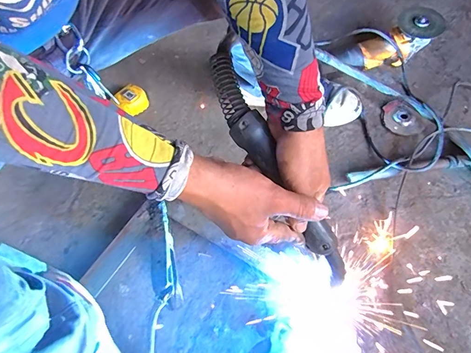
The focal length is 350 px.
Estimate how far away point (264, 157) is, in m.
0.376
